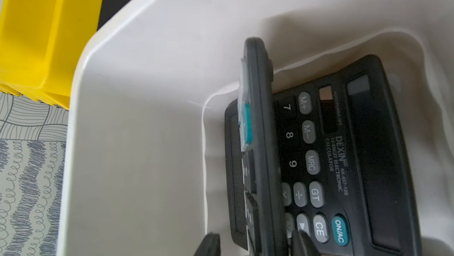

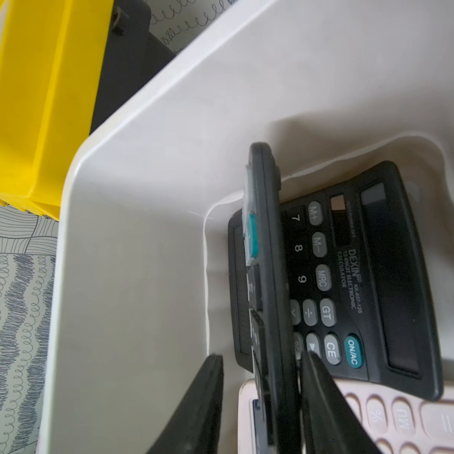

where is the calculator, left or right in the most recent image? right
